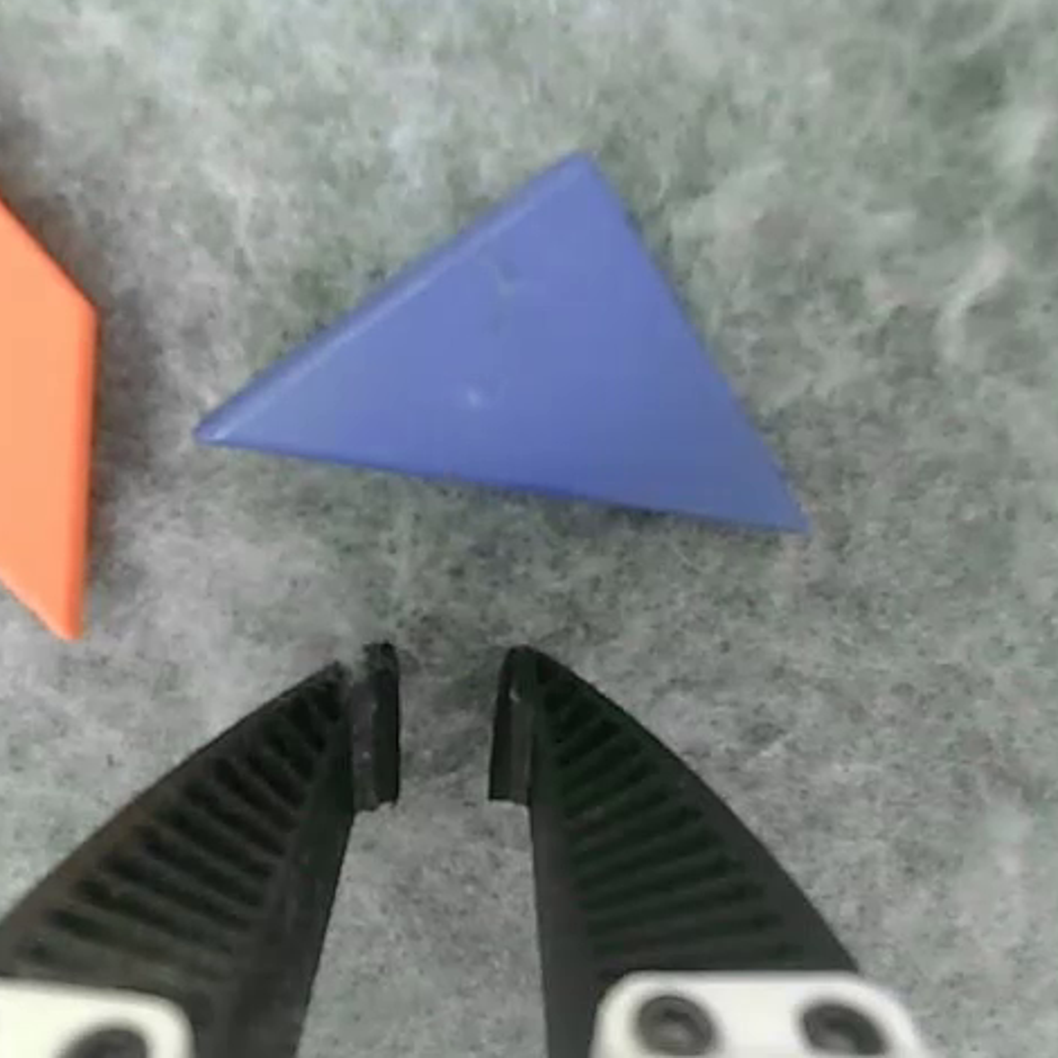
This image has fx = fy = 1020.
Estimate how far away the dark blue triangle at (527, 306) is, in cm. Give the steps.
Actual span ≈ 3.1 cm
Endpoints: (500, 487), (548, 171)
Span in the image = √((548 − 500)² + (487 − 171)²) = 320 px
Distance from the camera = focal length × actual span ÷ span in the image = 1020 × 3.1 ÷ 320 = 9.9 cm
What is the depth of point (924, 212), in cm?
11.2
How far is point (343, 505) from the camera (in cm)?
11.7
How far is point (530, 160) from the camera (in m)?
0.11
